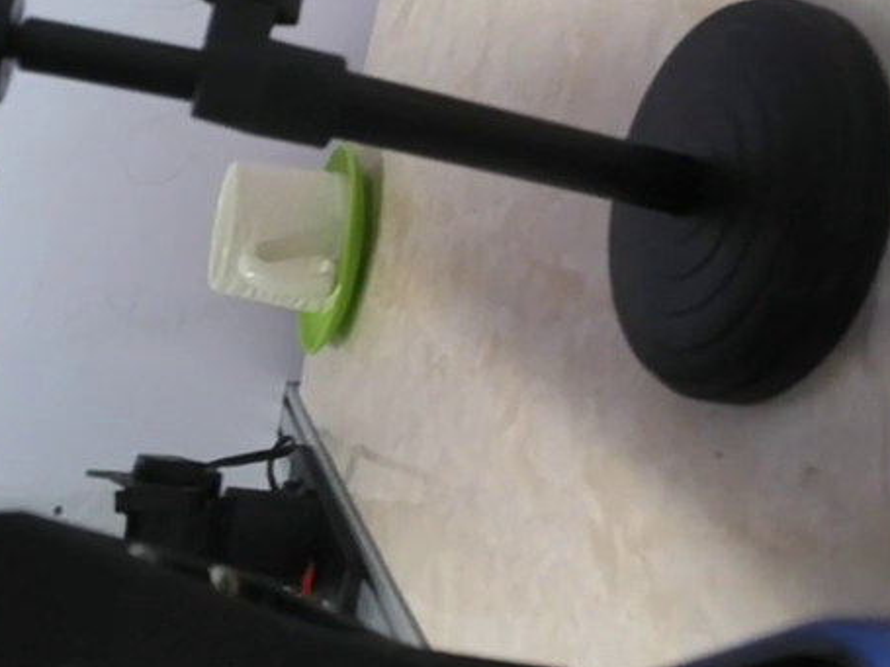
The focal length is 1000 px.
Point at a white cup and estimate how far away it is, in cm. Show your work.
Position in the image: (278, 237)
Edges: (268, 302), (290, 168)
Size in the image = sqrt((290 - 268)**2 + (302 - 168)**2) = 136 px
Actual size ~ 9.4 cm
Depth = focal length * actual size / size in the image = 1000 * 9.4 / 136 = 69.1 cm
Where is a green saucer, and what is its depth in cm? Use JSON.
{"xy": [321, 327], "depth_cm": 67.4}
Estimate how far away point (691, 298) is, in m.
0.26
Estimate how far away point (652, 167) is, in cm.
25.4
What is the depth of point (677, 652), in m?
0.27
